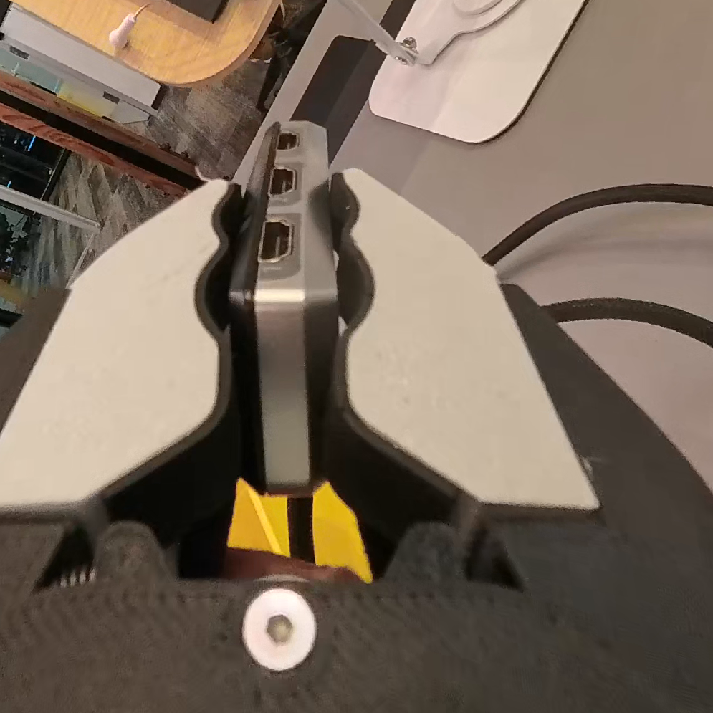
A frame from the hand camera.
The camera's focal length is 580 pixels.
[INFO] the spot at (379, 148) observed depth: 42.8 centimetres
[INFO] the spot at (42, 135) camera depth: 226.6 centimetres
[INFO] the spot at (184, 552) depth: 9.9 centimetres
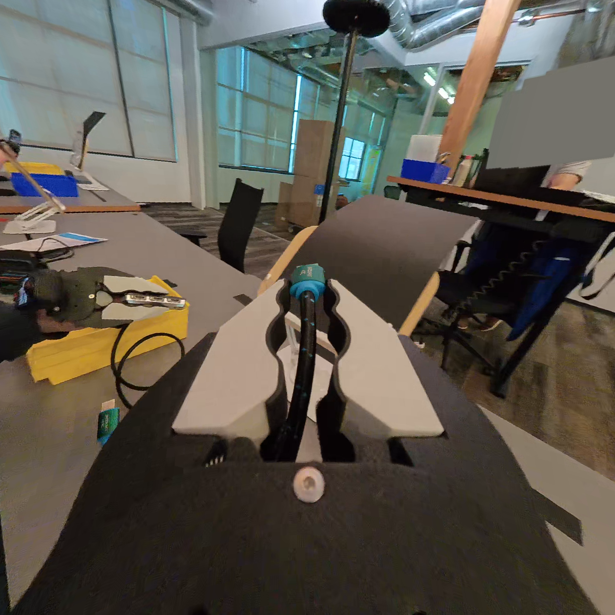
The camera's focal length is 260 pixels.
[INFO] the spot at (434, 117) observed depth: 388.4 centimetres
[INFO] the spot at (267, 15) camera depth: 315.3 centimetres
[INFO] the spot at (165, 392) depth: 7.2 centimetres
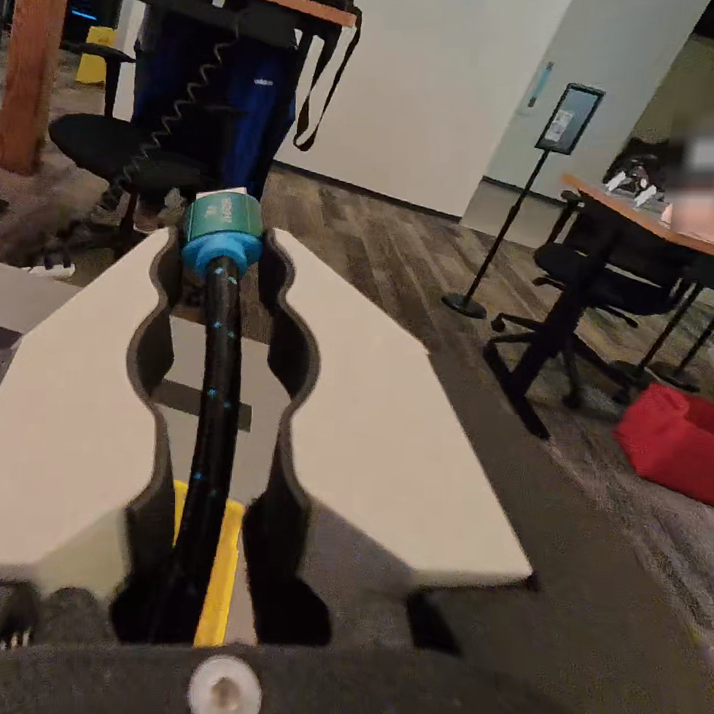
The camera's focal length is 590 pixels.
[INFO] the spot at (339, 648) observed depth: 5.8 centimetres
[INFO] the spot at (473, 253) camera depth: 447.5 centimetres
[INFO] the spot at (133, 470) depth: 7.1 centimetres
